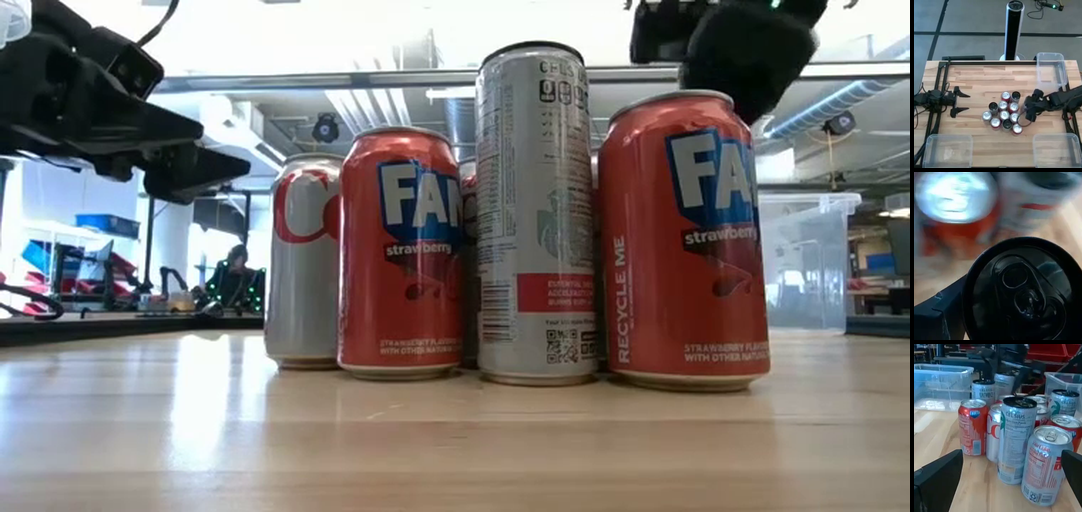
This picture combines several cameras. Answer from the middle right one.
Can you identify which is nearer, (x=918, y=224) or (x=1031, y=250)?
(x=1031, y=250)

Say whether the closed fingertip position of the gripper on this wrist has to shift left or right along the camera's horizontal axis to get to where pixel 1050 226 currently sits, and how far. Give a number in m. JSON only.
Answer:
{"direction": "right", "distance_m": 0.075}

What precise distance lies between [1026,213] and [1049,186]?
0.033 meters

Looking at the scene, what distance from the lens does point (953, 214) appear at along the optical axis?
110 mm

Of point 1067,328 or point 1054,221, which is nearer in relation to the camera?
point 1067,328

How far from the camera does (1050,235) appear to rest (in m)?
0.251

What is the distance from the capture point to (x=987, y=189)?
11.8 cm

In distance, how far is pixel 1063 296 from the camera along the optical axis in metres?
0.069

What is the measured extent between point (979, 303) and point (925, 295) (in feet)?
0.555

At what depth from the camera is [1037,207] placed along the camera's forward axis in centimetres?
10.9

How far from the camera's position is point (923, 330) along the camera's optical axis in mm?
47

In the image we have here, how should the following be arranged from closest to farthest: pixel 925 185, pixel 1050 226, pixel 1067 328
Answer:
pixel 1067 328 < pixel 925 185 < pixel 1050 226

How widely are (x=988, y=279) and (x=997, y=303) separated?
0.040 feet

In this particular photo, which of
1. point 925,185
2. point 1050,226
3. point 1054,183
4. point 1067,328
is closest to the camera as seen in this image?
point 1067,328

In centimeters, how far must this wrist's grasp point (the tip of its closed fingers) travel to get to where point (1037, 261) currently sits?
3.9

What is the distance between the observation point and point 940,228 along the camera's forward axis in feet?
0.383

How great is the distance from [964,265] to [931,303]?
0.161 metres

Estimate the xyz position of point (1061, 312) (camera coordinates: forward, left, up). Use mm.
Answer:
(68, -29, -26)

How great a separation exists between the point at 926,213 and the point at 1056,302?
0.330 feet

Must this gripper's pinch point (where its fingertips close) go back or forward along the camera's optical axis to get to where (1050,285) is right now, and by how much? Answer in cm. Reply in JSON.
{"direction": "back", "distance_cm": 3.8}

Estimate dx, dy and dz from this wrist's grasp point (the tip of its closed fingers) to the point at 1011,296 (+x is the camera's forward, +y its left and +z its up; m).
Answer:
(-0.038, 0.008, 0.000)

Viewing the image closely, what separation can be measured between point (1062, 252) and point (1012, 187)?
56 mm

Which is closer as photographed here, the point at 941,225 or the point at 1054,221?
the point at 941,225

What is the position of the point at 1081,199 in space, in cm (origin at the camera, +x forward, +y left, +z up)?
(27.3, -15.4, 10.4)

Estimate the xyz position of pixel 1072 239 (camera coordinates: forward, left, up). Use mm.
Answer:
(255, -127, 29)

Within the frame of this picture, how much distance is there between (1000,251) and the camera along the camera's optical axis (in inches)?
2.96

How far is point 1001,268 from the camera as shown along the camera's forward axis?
2.92 inches
